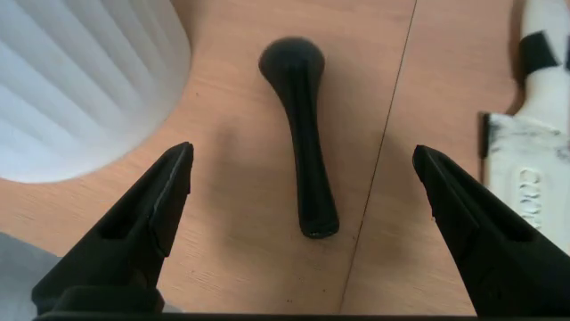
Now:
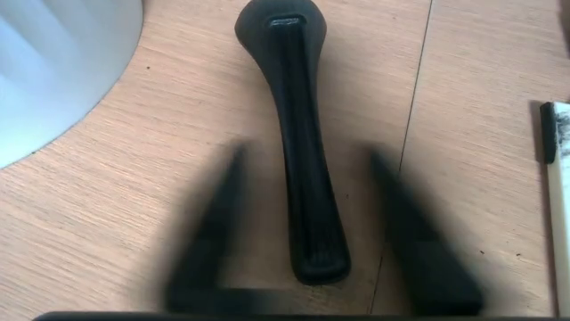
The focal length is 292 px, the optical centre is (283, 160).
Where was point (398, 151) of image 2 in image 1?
[377, 150]
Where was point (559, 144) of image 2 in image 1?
[491, 144]
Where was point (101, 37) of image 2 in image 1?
[167, 76]
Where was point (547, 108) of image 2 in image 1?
[486, 117]
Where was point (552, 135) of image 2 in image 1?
[487, 137]
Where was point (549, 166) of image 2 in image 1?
[484, 160]
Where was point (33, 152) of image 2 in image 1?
[123, 156]
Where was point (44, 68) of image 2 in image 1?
[136, 100]
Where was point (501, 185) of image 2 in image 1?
hidden
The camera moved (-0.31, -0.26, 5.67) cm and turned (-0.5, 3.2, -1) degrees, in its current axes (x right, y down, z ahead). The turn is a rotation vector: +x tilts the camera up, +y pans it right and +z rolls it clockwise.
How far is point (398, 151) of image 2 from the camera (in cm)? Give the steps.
Same point in image 1: (377, 150)
Lens distortion: small
With the camera's turn undone = (377, 150) rotated by (0.5, -3.2, 1) degrees = (360, 149)
Disparity in x = 360 − 398 = -38 px
Pixels from centre = 360 − 283 = 77 px
Depth = (focal length × move right − pixels from centre × move ahead) / disparity = (292 × (-0.31) − 77 × 5.67) / (-38) = (-90.52 − 436.59) / (-38) = -527.11 / (-38) = 13.9 cm
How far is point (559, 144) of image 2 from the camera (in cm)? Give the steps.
Same point in image 1: (491, 144)
Lens distortion: small
With the camera's turn undone = (491, 144) rotated by (0.5, -3.2, 1) degrees = (468, 145)
Disparity in x = 468 − 559 = -91 px
Pixels from centre = 468 − 283 = 185 px
Depth = (focal length × move right − pixels from centre × move ahead) / disparity = (292 × (-0.31) − 185 × 5.67) / (-91) = (-90.52 − 1048.95) / (-91) = -1139.47 / (-91) = 12.5 cm
